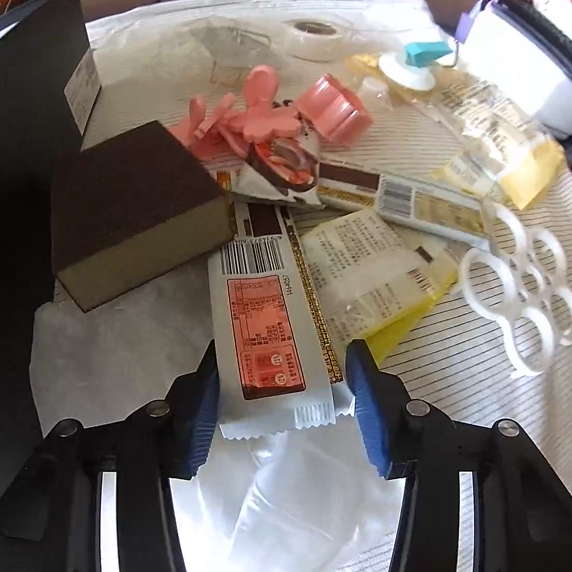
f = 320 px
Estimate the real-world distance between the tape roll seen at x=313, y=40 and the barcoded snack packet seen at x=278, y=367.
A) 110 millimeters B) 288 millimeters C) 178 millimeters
B)
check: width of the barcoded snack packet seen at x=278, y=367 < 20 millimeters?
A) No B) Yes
A)
